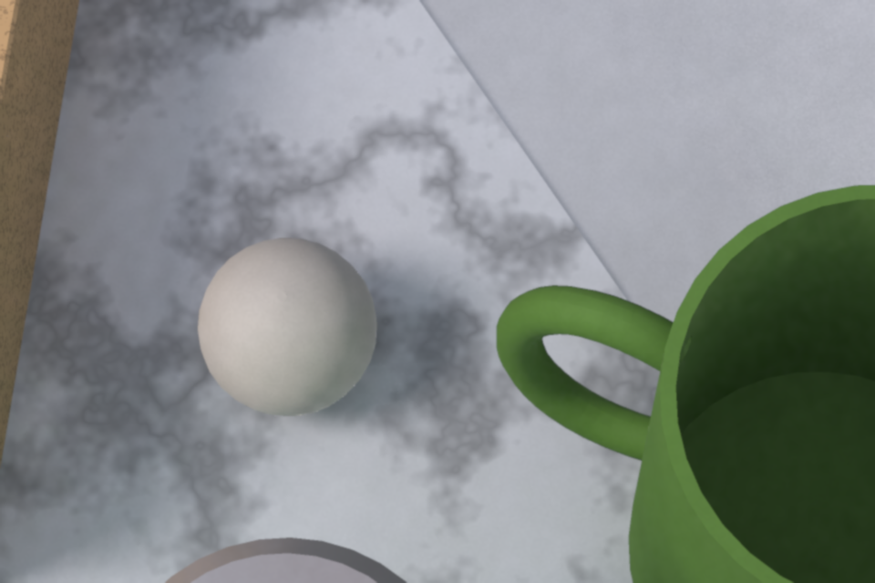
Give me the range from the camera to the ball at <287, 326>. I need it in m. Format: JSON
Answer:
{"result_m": 0.589}
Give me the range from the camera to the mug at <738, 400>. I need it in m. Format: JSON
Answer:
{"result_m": 0.619}
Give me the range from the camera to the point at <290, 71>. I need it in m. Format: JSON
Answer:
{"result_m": 0.653}
